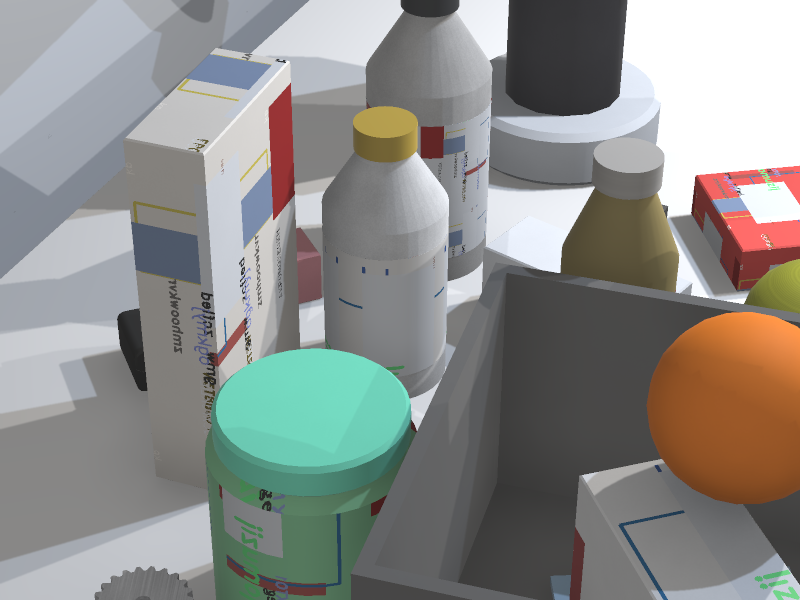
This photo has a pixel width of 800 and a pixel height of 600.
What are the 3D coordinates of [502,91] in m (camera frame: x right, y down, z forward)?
(0.062, -0.125, 1.066)

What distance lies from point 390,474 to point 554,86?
0.403 metres

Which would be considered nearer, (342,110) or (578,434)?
(578,434)

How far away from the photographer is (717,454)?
25.85 inches

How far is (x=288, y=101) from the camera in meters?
0.789

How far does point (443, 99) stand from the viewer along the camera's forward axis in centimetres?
89.7

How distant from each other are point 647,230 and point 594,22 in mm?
285

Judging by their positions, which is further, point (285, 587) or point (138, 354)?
point (138, 354)

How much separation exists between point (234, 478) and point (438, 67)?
0.955 feet

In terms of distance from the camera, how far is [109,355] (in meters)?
0.906

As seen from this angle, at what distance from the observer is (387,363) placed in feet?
2.826

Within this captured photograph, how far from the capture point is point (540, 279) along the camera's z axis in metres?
0.751

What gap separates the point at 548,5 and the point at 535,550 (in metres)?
0.356

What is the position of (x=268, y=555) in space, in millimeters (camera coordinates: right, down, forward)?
(-51, 100, 692)

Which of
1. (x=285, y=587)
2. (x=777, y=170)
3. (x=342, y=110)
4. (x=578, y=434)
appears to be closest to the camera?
(x=285, y=587)

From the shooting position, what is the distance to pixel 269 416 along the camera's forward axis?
694 millimetres

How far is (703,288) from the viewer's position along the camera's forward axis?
95.7cm

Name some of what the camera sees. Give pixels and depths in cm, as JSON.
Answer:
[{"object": "box", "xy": [212, 243], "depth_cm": 74.0}]
